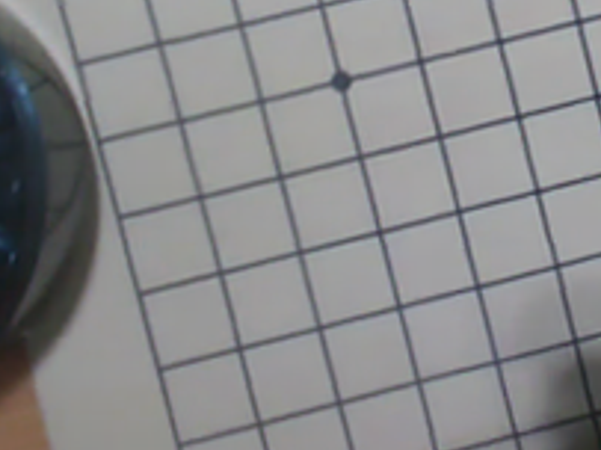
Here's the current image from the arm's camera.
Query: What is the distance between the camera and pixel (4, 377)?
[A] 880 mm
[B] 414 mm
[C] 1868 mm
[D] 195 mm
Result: [B] 414 mm
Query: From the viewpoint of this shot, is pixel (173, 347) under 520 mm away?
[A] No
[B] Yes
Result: [B] Yes
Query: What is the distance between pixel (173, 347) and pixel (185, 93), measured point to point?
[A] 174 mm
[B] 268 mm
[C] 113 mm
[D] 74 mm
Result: [D] 74 mm
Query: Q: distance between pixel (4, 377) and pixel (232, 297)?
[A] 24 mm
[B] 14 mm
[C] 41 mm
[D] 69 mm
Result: [D] 69 mm
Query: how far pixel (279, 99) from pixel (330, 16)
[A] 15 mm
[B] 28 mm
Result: [B] 28 mm
